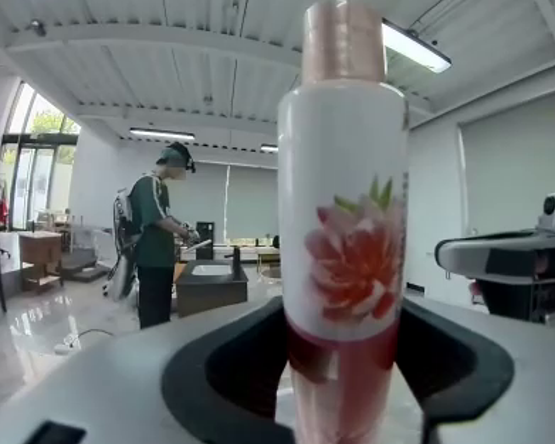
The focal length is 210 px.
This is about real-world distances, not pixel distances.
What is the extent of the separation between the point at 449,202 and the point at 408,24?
2417mm

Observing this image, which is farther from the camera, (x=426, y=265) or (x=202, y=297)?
(x=426, y=265)

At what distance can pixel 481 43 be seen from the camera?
3.365ft

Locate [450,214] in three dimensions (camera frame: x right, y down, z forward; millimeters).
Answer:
(2429, -39, 2416)

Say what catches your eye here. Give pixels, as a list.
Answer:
- bottle (344,257)

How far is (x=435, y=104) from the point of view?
2.262 meters

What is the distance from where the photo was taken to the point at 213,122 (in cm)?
363.5

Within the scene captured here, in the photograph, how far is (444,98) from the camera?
6.822 feet

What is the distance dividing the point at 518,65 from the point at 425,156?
76.25 inches

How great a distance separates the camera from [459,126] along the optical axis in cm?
215.3

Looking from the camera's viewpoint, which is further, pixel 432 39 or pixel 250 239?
pixel 250 239

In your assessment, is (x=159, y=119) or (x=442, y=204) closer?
(x=442, y=204)

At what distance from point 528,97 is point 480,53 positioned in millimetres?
829

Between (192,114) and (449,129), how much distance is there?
4.256m

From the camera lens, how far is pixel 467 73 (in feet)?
4.919

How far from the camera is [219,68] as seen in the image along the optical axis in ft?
7.535

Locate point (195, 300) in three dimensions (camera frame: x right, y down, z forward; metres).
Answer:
(-0.581, 0.540, 1.511)

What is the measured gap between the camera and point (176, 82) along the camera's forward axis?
2.622 m
